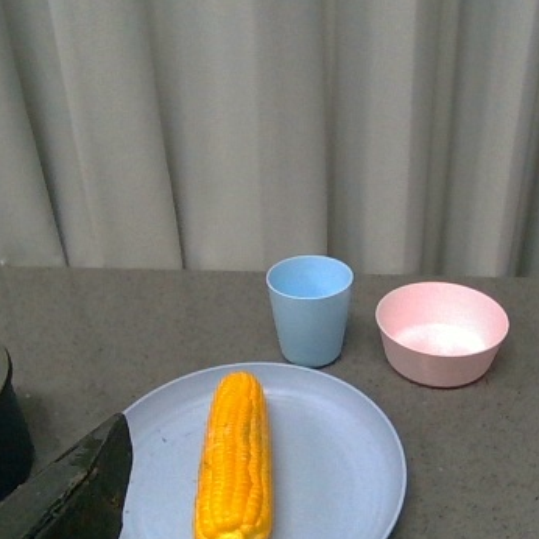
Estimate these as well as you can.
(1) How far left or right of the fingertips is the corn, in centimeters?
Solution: 6.8 cm left
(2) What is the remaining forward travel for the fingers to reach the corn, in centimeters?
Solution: 22.0 cm
